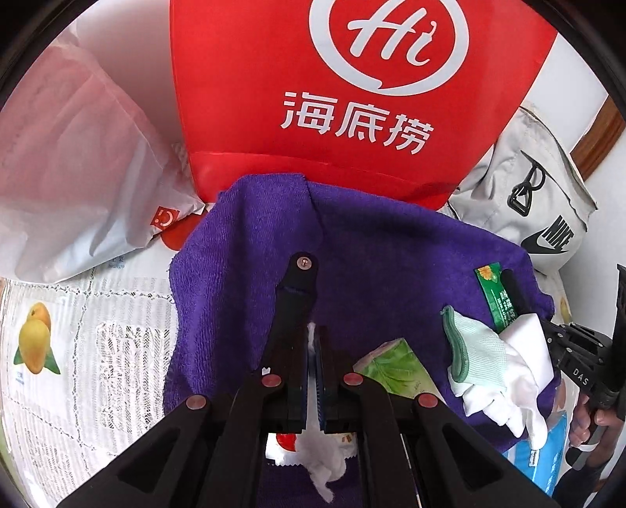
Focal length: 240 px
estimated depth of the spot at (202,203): 18.1 cm
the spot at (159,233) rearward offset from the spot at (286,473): 6.0 cm
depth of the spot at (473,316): 18.5 cm
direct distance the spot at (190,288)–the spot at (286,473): 12.1 cm
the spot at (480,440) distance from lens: 4.3 cm
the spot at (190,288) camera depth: 11.9 cm
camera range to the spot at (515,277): 20.4 cm
